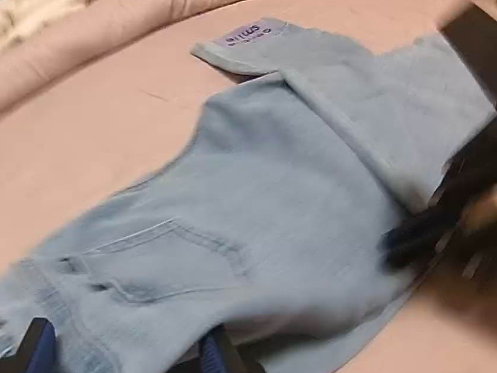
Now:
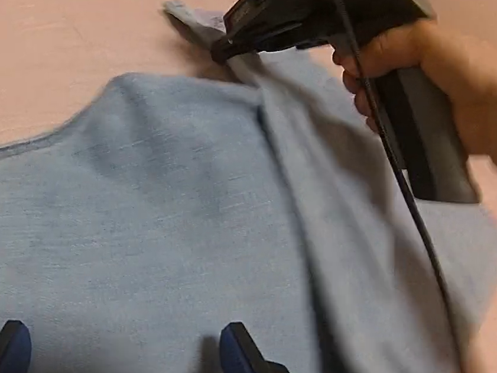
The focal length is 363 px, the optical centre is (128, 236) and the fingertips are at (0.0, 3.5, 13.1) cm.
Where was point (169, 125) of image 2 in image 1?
[244, 112]
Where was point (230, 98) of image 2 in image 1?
[267, 83]
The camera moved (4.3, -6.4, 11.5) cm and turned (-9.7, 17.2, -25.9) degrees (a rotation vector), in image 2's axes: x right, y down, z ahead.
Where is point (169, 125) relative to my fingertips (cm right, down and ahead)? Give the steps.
Match in image 1: (244, 112)
Lens distortion: too large to triangulate
Depth by eye: about 15.5 cm
Right of the camera: about 1.8 cm
Down from the camera: about -4.9 cm
From the fingertips = (right, down, depth) - fingertips = (1.8, -4.9, 15.5) - (0.0, 3.5, 13.1) = (1.8, -8.4, 2.4) cm
Between the fingers? no
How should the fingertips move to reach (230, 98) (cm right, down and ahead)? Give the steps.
Match in image 1: (267, 83)
Lens distortion: too large to triangulate
Depth by eye: about 17.8 cm
Right of the camera: about 5.4 cm
Down from the camera: about -7.3 cm
From the fingertips = (right, down, depth) - fingertips = (5.4, -7.3, 17.8) - (0.0, 3.5, 13.1) = (5.4, -10.8, 4.7) cm
Between the fingers? no
